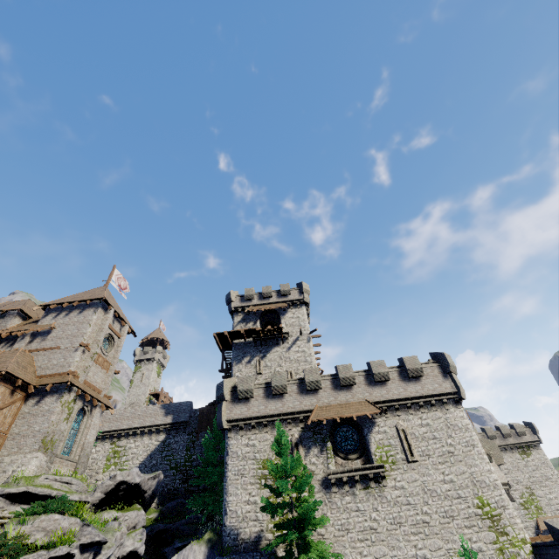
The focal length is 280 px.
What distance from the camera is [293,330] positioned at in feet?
116

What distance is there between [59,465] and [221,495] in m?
14.8

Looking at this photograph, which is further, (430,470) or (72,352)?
(72,352)

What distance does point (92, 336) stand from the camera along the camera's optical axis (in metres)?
27.7

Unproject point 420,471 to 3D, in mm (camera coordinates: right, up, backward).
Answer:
(10283, -13976, -20375)

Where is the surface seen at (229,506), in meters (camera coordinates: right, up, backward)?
(-3.58, -16.17, -19.94)

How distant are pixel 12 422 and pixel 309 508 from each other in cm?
2318

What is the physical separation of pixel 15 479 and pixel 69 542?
32.0ft

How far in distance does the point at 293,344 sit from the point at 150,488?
1930 cm

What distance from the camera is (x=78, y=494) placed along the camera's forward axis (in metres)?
20.3

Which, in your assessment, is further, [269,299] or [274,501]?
[269,299]

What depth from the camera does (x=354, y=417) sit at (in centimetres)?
2202

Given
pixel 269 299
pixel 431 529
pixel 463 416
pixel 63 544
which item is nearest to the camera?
pixel 63 544

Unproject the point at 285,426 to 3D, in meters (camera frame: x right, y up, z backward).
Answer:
(0.47, -12.17, -23.11)

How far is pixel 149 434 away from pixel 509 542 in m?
36.3

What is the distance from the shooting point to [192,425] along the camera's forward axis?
36.2 meters

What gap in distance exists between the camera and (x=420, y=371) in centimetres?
2445

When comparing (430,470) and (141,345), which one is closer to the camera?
(430,470)

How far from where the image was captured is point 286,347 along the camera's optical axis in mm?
34000

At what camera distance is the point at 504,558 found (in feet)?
56.2

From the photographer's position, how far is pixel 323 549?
15320 millimetres

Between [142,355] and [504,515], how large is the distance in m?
70.3

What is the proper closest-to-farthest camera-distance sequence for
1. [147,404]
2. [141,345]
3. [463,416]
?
[463,416] < [147,404] < [141,345]
